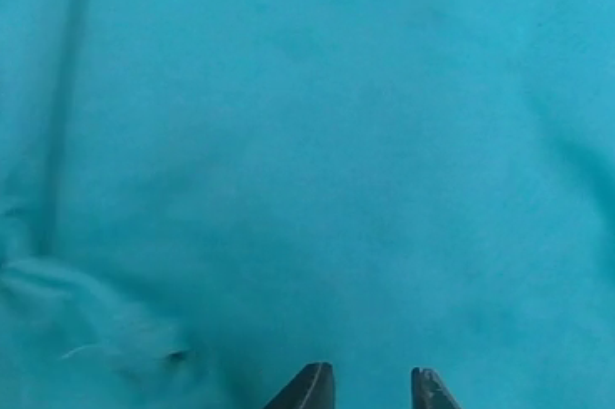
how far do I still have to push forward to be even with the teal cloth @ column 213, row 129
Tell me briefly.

Around 5.8 centimeters to go.

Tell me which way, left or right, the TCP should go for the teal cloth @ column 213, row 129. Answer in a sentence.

I'm going with left.

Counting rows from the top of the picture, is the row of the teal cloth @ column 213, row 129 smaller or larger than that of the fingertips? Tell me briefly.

The row number is smaller for the teal cloth @ column 213, row 129.

